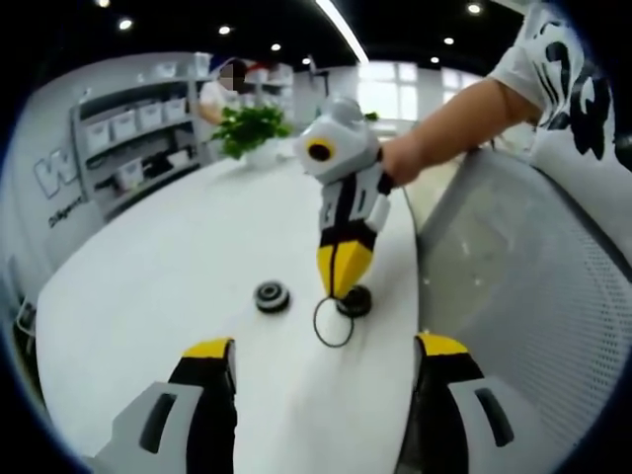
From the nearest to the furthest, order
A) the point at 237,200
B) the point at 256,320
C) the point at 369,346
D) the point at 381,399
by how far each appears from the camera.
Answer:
the point at 381,399
the point at 369,346
the point at 256,320
the point at 237,200

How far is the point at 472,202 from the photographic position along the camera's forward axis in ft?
0.789

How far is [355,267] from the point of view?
0.170 metres

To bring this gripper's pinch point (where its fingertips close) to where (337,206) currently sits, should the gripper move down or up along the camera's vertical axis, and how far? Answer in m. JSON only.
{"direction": "up", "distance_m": 0.097}

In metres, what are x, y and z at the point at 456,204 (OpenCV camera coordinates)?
(0.209, -0.060, 0.274)

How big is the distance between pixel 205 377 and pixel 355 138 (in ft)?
0.660

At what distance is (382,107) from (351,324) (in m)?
4.869

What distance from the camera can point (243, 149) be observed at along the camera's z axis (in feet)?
2.440

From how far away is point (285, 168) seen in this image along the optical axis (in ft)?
2.644

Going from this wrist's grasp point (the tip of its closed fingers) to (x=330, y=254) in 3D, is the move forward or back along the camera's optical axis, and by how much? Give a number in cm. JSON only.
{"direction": "forward", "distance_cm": 7.4}

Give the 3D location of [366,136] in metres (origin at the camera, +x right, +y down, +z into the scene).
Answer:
(0.043, -0.103, 0.180)

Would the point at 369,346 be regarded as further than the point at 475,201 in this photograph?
No

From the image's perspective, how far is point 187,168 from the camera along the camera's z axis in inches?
86.19

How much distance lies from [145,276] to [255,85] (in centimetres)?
352.4

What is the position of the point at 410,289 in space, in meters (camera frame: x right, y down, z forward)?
(0.113, 0.059, 0.247)

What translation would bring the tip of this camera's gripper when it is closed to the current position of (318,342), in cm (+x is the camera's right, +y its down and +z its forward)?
(-0.7, 4.3, 8.4)

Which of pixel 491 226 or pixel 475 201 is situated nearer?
pixel 491 226

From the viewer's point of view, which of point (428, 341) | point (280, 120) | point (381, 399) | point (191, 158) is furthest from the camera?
point (191, 158)

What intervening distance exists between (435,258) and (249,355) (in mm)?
291

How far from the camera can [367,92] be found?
145.13 inches

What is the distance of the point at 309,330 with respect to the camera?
21.2 cm

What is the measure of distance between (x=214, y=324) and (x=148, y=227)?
502 mm

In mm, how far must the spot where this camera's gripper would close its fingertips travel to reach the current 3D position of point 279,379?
95

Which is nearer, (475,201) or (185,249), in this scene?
(475,201)

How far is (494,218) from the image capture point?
198 millimetres

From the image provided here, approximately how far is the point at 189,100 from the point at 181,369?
2.672m

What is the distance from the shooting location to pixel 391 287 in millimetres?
254
